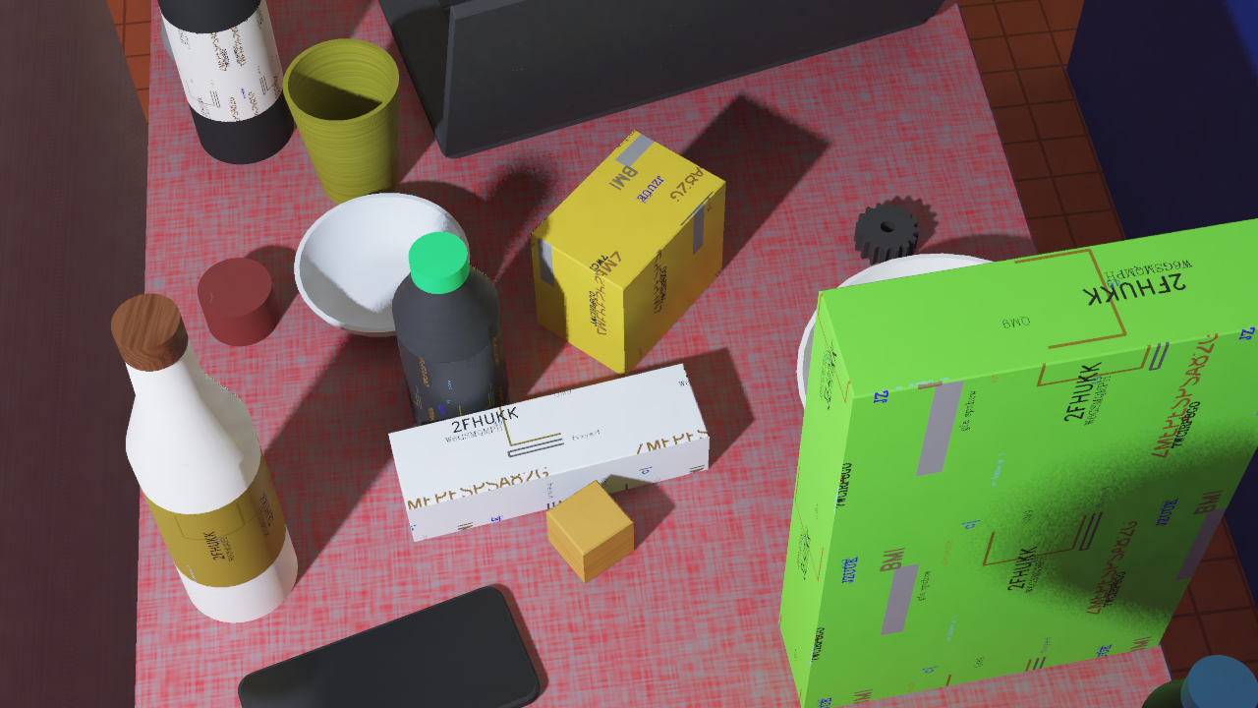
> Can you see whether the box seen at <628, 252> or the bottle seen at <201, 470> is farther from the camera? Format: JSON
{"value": "box"}
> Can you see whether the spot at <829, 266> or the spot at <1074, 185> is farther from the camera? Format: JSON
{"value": "spot at <1074, 185>"}
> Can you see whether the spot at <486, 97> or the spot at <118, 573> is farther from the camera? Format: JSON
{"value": "spot at <118, 573>"}
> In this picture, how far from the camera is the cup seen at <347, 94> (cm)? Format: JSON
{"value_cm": 113.7}
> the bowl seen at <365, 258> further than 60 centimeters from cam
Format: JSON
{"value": true}
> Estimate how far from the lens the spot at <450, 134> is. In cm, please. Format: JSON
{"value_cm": 112.4}
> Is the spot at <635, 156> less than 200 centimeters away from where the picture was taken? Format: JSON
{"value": true}
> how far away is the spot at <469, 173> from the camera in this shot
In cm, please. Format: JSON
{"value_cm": 116.3}
